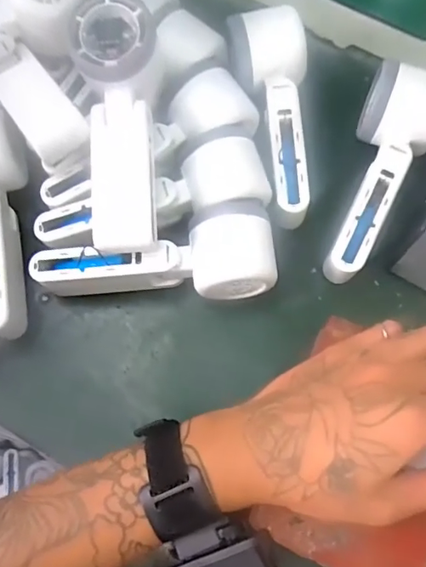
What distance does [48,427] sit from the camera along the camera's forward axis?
0.355 meters

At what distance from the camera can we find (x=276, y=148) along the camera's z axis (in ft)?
1.230

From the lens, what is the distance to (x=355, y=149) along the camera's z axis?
0.400 m

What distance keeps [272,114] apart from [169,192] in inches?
3.79

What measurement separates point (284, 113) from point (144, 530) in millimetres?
292

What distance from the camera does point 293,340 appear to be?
1.224 ft

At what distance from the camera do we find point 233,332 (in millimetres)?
374

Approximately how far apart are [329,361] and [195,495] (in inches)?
4.18

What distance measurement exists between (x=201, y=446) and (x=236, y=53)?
283 mm

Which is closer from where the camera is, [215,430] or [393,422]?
[393,422]

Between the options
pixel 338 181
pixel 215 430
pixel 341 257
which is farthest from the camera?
pixel 338 181

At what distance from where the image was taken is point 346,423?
254 millimetres

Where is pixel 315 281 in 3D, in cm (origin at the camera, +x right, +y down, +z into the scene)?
(7.6, -0.1, 38.4)

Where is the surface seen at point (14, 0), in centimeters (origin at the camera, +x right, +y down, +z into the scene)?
(-13.2, -18.7, 35.3)

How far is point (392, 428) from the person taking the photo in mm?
248

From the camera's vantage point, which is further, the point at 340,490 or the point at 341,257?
the point at 341,257

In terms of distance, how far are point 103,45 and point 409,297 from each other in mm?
273

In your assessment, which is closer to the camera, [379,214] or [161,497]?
[161,497]

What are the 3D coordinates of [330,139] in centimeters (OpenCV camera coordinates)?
(9.0, -11.0, 40.2)

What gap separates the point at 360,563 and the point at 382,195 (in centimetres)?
23.7

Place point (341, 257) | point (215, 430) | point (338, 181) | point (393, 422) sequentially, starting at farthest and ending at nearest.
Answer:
point (338, 181) > point (341, 257) > point (215, 430) > point (393, 422)

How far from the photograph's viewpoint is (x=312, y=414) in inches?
10.44

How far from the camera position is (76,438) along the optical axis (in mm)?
355
